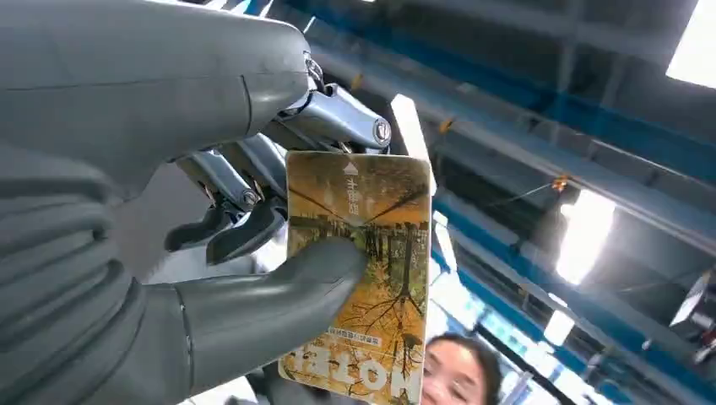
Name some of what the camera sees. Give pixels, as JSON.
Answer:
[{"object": "card", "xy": [372, 279]}]

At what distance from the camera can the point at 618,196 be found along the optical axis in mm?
1902

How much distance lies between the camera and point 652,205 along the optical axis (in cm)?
182.5

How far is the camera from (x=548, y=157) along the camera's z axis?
2158 millimetres

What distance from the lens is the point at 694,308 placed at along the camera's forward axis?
5.104 ft
